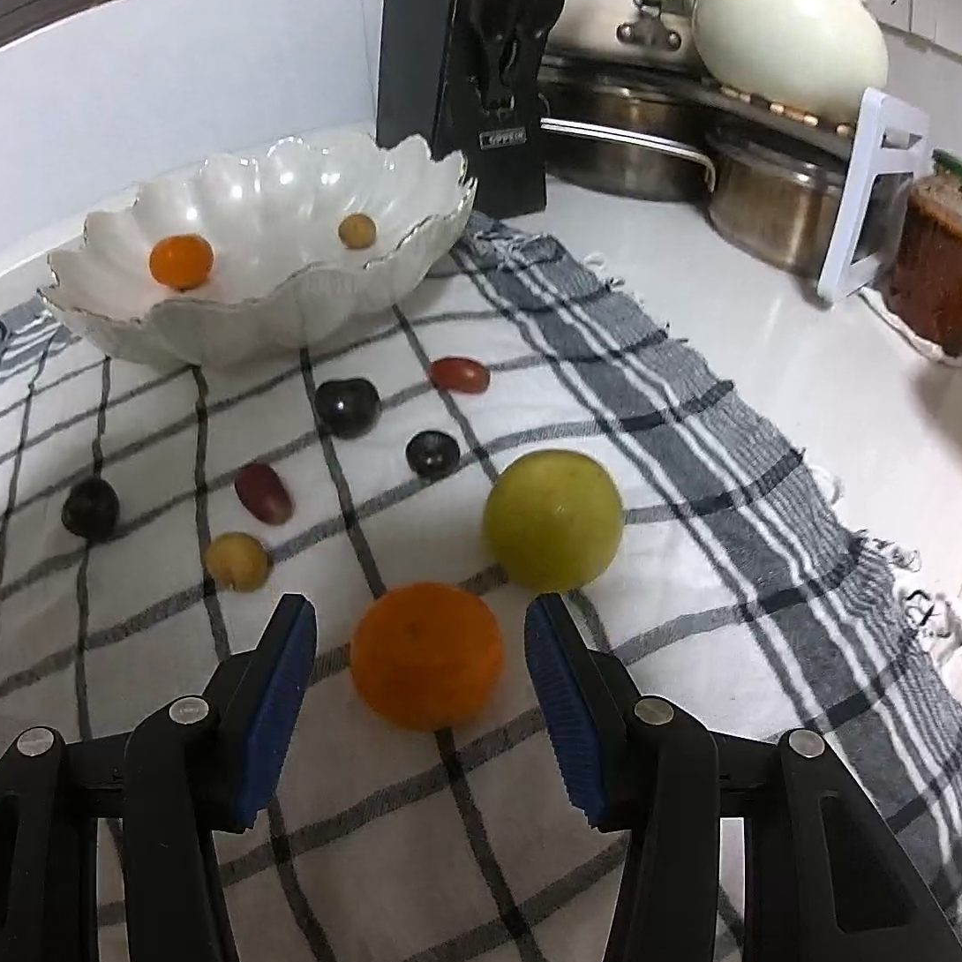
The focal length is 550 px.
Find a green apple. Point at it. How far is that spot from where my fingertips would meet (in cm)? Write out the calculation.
Where the fingertips would meet: pixel (425, 610), depth ~ 12.9 cm
Green apple: pixel (552, 520), depth ~ 16.4 cm
Ahead = object depth - fingertip depth = 16.4 - 12.9 = 3.5 cm
Right of the fingertips ~ 3.9 cm
Down from the fingertips ~ -1.8 cm
Straight-line distance = sqrt(ahead**2 + right**2 + down**2) = sqrt(3.5**2 + 3.9**2 + (-1.8)**2) = 5.5 cm
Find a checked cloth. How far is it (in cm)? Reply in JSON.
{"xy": [634, 418], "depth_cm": 23.9}
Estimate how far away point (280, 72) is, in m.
0.40
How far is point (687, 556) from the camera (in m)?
0.19
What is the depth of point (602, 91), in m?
0.37
